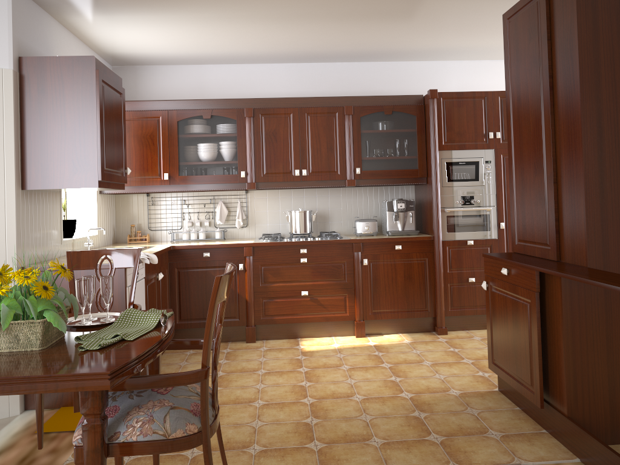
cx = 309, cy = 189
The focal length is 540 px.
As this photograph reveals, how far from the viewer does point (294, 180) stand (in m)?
4.56

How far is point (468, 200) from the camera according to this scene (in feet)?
14.9

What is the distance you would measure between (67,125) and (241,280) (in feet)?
6.21

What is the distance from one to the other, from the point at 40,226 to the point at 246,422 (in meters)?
1.77

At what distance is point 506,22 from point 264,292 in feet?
8.84

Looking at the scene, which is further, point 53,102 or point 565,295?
point 53,102

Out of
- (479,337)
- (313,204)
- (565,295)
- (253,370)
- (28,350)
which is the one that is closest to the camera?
(28,350)

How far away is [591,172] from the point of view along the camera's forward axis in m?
2.42

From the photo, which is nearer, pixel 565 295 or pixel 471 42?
pixel 565 295

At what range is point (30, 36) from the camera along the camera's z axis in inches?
130

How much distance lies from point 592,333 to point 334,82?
331 cm

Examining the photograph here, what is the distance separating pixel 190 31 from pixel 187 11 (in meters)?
0.42

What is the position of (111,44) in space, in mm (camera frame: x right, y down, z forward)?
(-1589, -1163, 4289)

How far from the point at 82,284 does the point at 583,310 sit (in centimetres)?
209

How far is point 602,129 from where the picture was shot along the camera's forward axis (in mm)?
2428

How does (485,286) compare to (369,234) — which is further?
(369,234)

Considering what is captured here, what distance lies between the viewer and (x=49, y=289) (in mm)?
1505

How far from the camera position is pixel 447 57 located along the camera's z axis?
5035 millimetres

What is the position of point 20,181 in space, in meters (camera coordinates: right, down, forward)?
(-1.68, -0.04, 3.10)

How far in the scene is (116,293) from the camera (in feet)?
10.2

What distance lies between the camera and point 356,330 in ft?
14.4

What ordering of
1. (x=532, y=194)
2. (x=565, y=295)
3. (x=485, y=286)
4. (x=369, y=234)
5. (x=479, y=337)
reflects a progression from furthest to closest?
(x=369, y=234), (x=479, y=337), (x=485, y=286), (x=532, y=194), (x=565, y=295)

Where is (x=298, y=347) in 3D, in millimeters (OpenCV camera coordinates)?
(-92, 1230, 4177)
